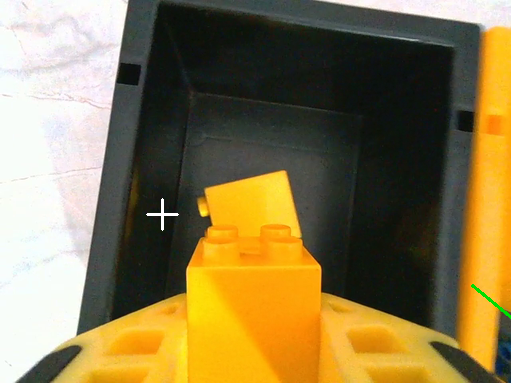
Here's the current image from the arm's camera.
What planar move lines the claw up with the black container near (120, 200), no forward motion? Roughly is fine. Left by 0.04 m, up by 0.03 m.
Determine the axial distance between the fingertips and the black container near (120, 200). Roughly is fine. 0.02 m.
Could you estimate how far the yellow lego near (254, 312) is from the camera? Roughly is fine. 0.07 m.
